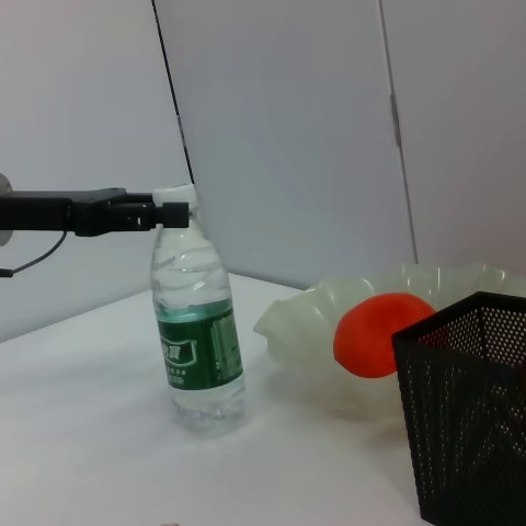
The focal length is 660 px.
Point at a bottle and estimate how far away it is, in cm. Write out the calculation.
Location: (191, 287)
Opposite edges: (175, 188), (212, 429)
Apparent span = sqrt((212 - 175)**2 + (429 - 188)**2) = 244 px
Physical span ~ 19.3 cm
Depth = focal length * physical span / apparent span = 660 * 19.3 / 244 = 52.2 cm
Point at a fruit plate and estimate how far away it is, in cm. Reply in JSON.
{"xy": [298, 326], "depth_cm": 59.1}
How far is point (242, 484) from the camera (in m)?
0.441
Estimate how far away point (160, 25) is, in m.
0.899
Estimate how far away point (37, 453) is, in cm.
55.2
